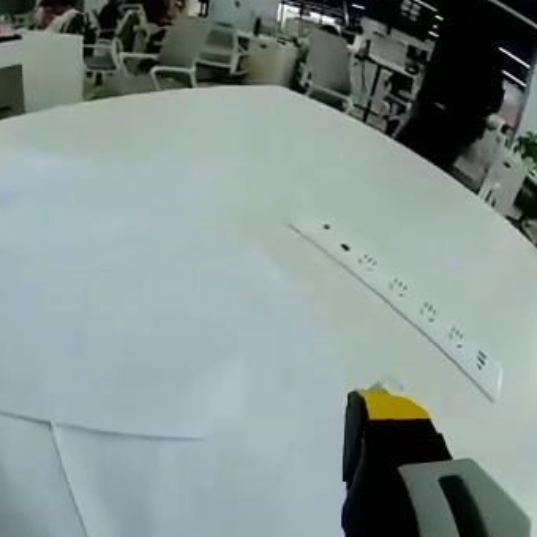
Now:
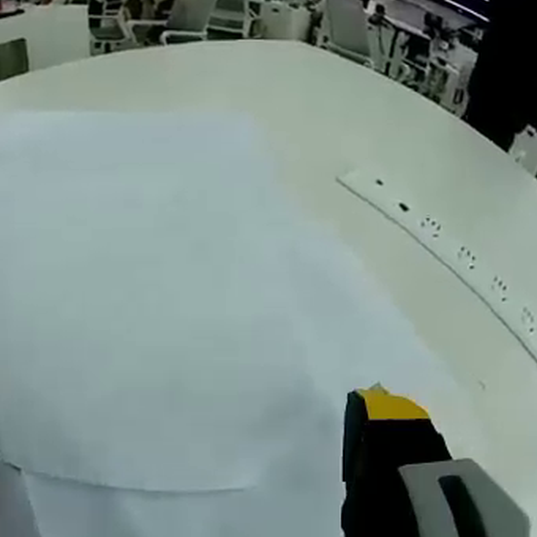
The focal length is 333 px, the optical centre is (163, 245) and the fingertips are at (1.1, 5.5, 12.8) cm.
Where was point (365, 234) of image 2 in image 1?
[306, 270]
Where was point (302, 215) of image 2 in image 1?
[256, 254]
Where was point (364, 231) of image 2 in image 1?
[305, 267]
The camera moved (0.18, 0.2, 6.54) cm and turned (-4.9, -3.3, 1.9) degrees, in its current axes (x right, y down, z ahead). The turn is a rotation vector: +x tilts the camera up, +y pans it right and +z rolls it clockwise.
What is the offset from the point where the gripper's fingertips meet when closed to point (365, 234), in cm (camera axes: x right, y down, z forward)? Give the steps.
Match in image 1: (306, 270)
Lens distortion: too large to triangulate
Depth ≈ 19.4 cm
Right of the camera ≈ 13.6 cm
Down from the camera ≈ -0.7 cm
From the fingertips = (right, down, depth) − fingertips = (13.6, -0.7, 19.4) − (1.1, 5.5, 12.8) = (12.5, -6.2, 6.6) cm
Between the fingers? no
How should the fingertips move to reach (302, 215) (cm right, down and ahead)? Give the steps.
Match in image 1: (256, 254)
Lens distortion: too large to triangulate
Depth ≈ 20.5 cm
Right of the camera ≈ 9.2 cm
Down from the camera ≈ -2.0 cm
From the fingertips = (right, down, depth) − fingertips = (9.2, -2.0, 20.5) − (1.1, 5.5, 12.8) = (8.1, -7.5, 7.7) cm
Between the fingers? no
